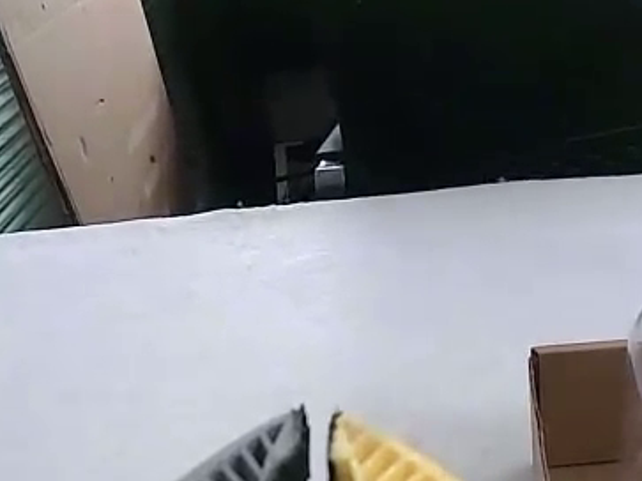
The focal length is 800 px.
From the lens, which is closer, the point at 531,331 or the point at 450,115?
the point at 531,331

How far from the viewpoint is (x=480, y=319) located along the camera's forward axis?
392mm

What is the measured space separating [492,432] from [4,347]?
0.253 m

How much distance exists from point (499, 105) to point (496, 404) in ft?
1.142

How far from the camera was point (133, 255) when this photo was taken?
0.479m

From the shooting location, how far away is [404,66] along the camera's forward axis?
0.626 meters

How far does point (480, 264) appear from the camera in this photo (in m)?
0.434

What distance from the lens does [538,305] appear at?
397mm

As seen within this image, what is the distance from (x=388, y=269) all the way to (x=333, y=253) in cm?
3.7

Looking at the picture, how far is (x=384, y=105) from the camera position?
0.649m

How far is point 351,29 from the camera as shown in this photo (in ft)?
1.997

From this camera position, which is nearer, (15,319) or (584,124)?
(15,319)

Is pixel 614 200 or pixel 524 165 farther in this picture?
pixel 524 165

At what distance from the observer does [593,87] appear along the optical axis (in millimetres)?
615

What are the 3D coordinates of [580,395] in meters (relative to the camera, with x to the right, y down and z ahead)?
(0.091, 0.054, 0.277)

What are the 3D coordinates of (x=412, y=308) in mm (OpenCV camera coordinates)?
(47, 35, 406)

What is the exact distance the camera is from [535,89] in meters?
0.620

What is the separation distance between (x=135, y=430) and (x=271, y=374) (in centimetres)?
6.6

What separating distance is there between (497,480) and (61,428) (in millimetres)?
194

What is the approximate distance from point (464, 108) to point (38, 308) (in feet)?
1.179

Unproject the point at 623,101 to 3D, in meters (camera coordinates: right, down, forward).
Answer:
(0.234, -0.108, 0.618)
